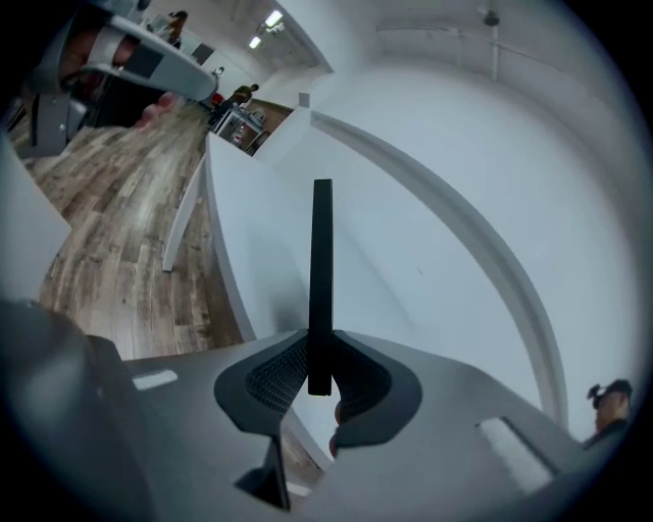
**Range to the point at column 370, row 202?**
109.0 cm

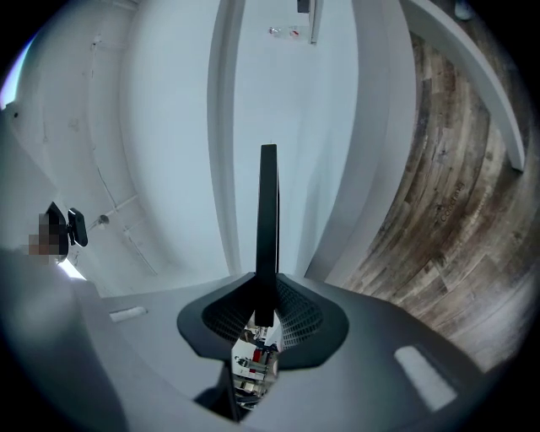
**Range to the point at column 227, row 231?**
145.9 cm

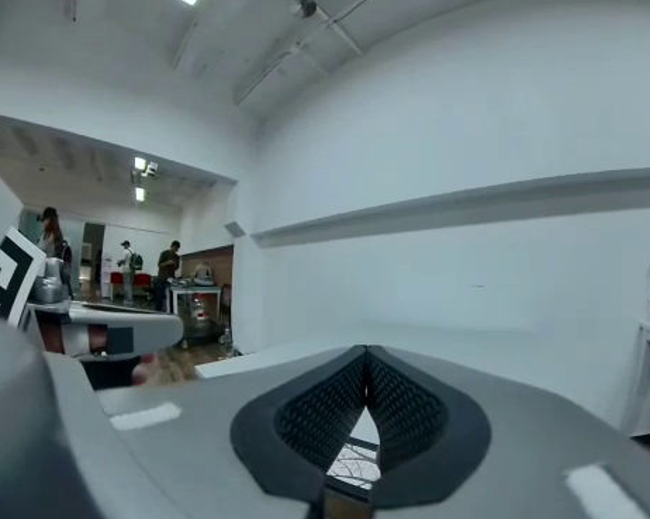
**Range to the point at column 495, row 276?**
79.8 cm

